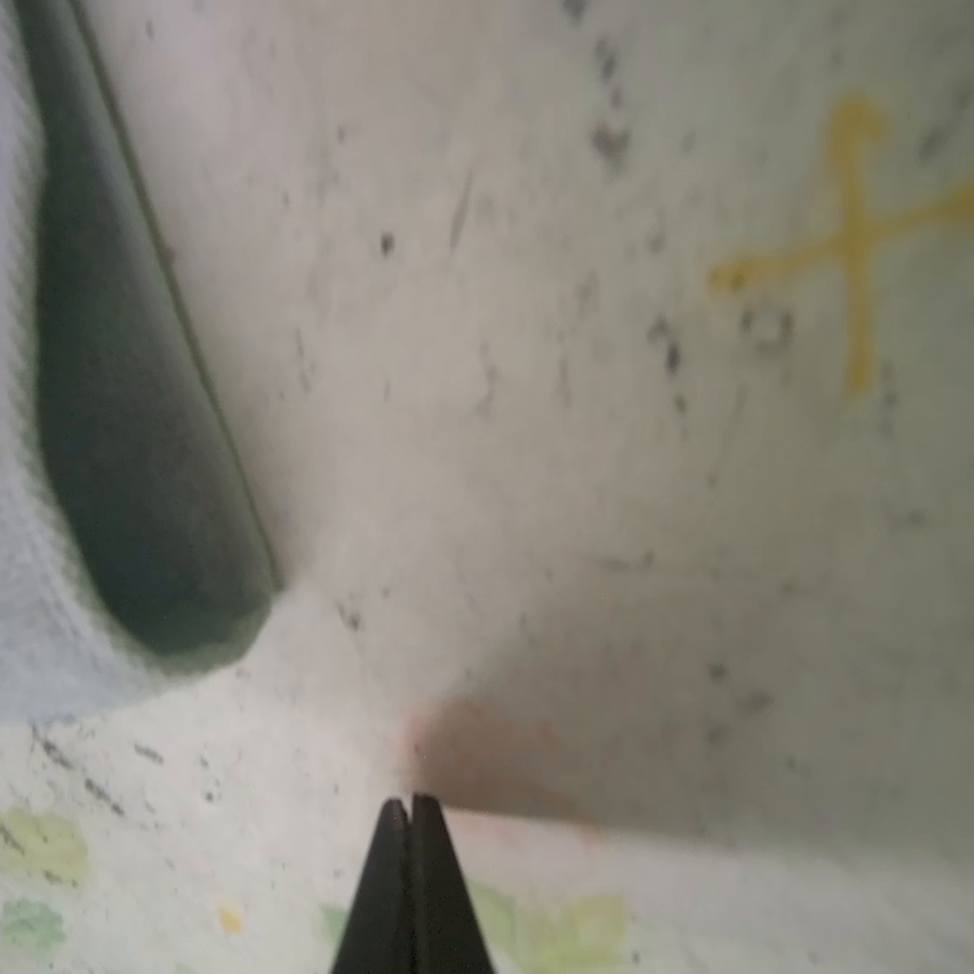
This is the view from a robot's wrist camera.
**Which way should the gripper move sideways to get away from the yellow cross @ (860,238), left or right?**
left

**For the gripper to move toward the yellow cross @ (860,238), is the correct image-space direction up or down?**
up

